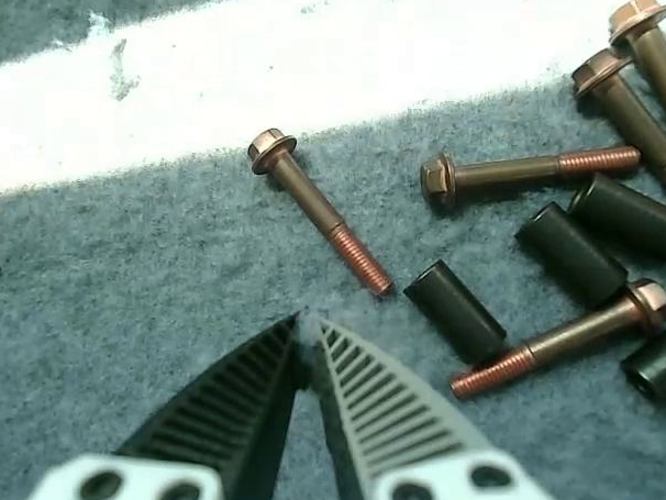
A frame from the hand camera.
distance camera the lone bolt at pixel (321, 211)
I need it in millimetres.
approx. 185 millimetres
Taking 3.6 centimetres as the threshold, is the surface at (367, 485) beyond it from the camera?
yes
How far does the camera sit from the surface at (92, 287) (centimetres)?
approx. 20.3 centimetres
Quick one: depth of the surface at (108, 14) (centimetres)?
approx. 21.9 centimetres
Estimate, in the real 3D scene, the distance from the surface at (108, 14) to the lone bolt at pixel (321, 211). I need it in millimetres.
approx. 135 millimetres
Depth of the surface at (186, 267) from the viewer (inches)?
approx. 7.8 inches
